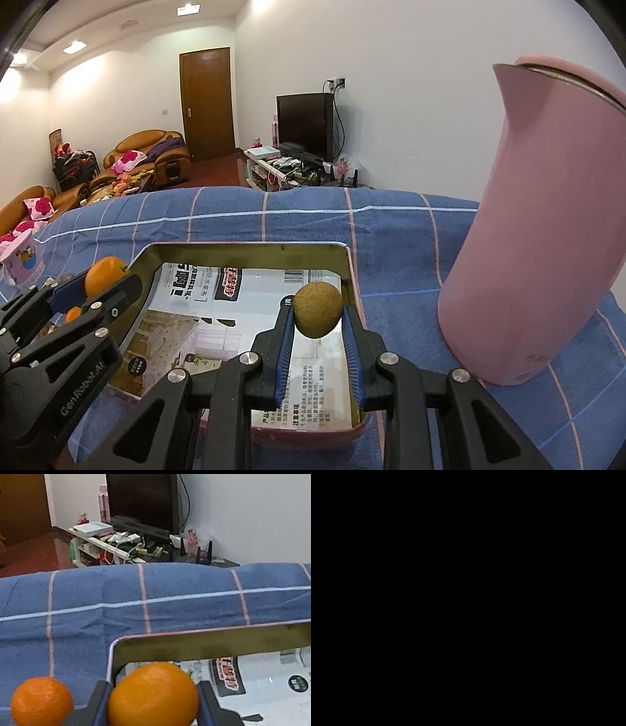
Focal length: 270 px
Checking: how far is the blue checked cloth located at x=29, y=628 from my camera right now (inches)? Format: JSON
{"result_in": 9.1}
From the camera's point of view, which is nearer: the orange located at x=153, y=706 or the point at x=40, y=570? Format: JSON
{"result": "orange located at x=153, y=706"}
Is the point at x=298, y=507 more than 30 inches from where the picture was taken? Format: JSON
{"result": true}
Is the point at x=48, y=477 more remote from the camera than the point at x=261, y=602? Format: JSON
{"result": true}
